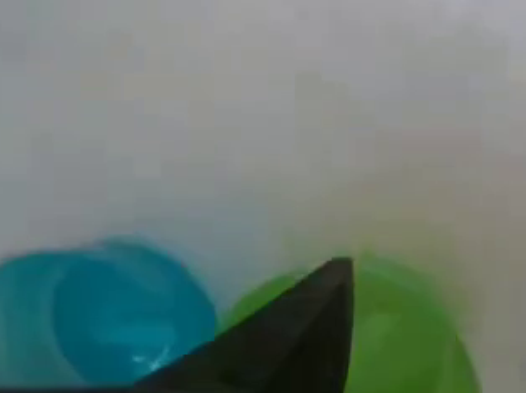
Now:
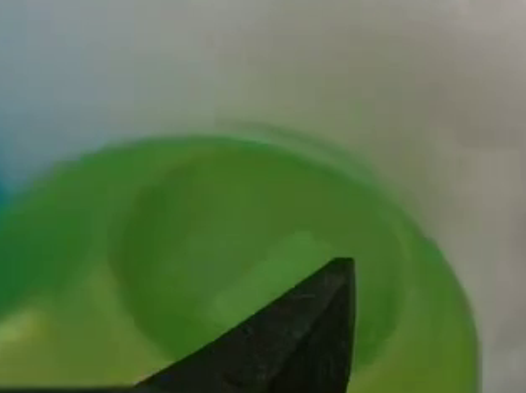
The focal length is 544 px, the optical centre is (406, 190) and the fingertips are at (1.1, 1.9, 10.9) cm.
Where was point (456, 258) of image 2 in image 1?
[479, 354]
